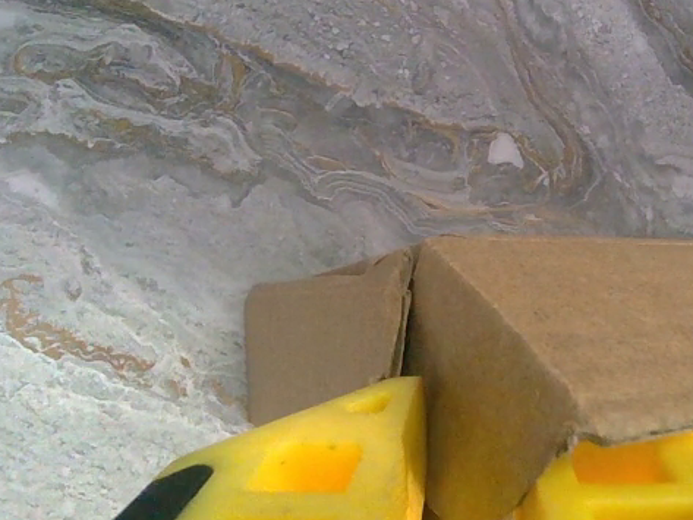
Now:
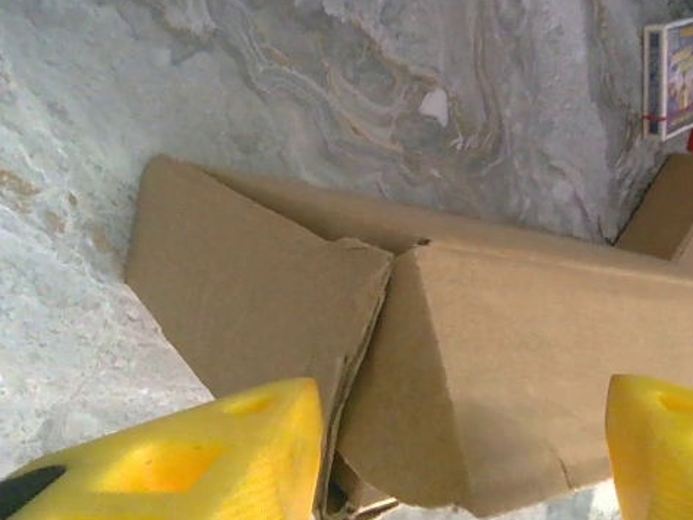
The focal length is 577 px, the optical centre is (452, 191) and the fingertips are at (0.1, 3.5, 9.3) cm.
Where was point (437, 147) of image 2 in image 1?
[522, 191]
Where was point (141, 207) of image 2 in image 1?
[246, 348]
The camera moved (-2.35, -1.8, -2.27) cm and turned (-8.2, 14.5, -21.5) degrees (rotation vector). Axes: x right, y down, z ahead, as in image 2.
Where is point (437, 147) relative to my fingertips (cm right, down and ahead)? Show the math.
In image 1: (522, 191)
Lens distortion: small
Corrected for the turn = (522, 191) rotated by (8.2, -14.5, 21.5) degrees = (389, 108)
Shift in x = 389 - 437 = -48 px
Pixels from centre = 389 - 452 = -63 px
Depth = (focal length * move right - pixels from centre * move ahead) / shift = (577 * (-2.35) - (-63) * (-2.27)) / (-48) = (-1355.95 - 143.01) / (-48) = -1498.96 / (-48) = 31.2 cm
Right of the camera = (x - centre x) * depth / focal length = (437 - 452) * 31.2 / 577 = -0.8 cm
Down from the camera = (y - centre y) * depth / focal length = (147 - 191) * 31.2 / 577 = -2.4 cm
From the fingertips = (right, down, depth) - fingertips = (-0.8, -2.4, 31.2) - (0.1, 3.5, 9.3) = (-0.9, -5.9, 21.9) cm
Would the fingertips close on that exact spot? no
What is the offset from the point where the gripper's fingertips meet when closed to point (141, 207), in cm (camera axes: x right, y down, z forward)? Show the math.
In image 1: (246, 348)
Lens distortion: small
Corrected for the turn = (246, 348) rotated by (8.2, -14.5, 21.5) degrees = (35, 154)
Shift in x = 35 - 141 = -106 px
Pixels from centre = 35 - 452 = -417 px
Depth = (focal length * move right - pixels from centre * move ahead) / shift = (577 * (-2.35) - (-417) * (-2.27)) / (-106) = (-1355.95 - 946.59) / (-106) = -2302.54 / (-106) = 21.7 cm
Right of the camera = (x - centre x) * depth / focal length = (141 - 452) * 21.7 / 577 = -11.7 cm
Down from the camera = (y - centre y) * depth / focal length = (207 - 191) * 21.7 / 577 = 0.6 cm
From the fingertips = (right, down, depth) - fingertips = (-11.7, 0.6, 21.7) - (0.1, 3.5, 9.3) = (-11.8, -2.9, 12.4) cm
Would the fingertips close on that exact spot? no
